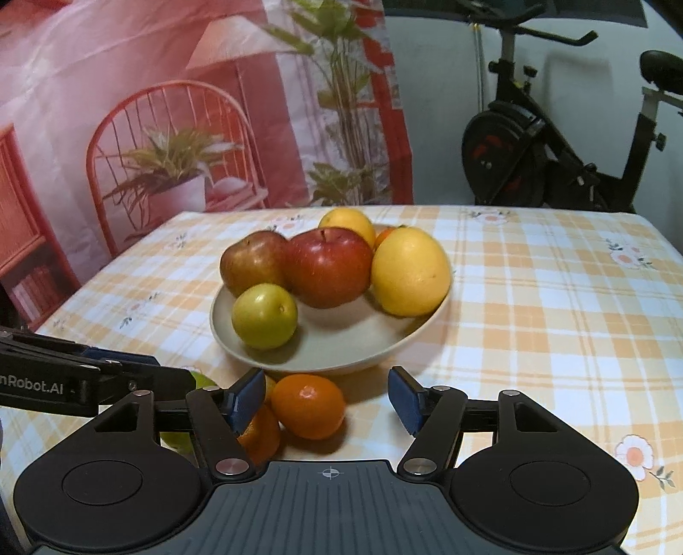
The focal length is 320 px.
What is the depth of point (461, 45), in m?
1.049
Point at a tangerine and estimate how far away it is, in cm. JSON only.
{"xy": [308, 406], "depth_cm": 15.6}
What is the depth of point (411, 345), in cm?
21.3
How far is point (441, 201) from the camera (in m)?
1.454
